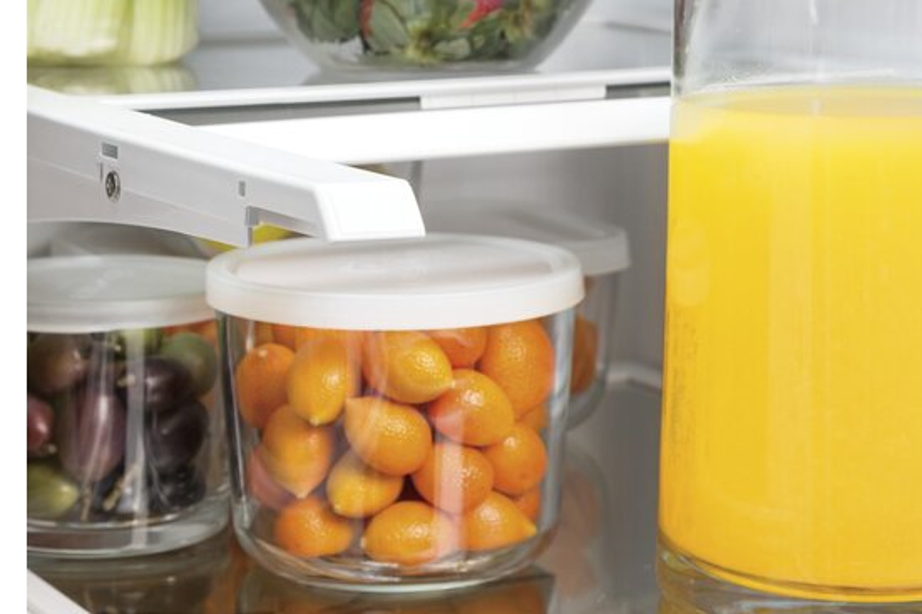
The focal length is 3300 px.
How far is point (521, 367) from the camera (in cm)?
118.7
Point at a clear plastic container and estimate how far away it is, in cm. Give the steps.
Position in the image: (395, 404)
Opposite edges: (248, 547), (559, 250)
Span in pixels = √((559 - 248)² + (547 - 250)²) = 430 px
Real span ≈ 15.4 cm
Distance = focal length × real span / span in pixels = 3300 × 15.4 / 430 = 118.2 cm
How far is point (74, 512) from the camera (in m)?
1.235
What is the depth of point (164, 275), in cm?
127.8
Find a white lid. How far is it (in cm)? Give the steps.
Position in the image: (394, 281)
Opposite edges: (206, 285), (581, 281)
Span in pixels = √((581 - 206)² + (285 - 281)²) = 375 px
Real span ≈ 13.5 cm
Distance = focal length × real span / span in pixels = 3300 × 13.5 / 375 = 118.8 cm
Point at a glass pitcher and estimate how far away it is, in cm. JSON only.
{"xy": [906, 261], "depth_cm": 108.5}
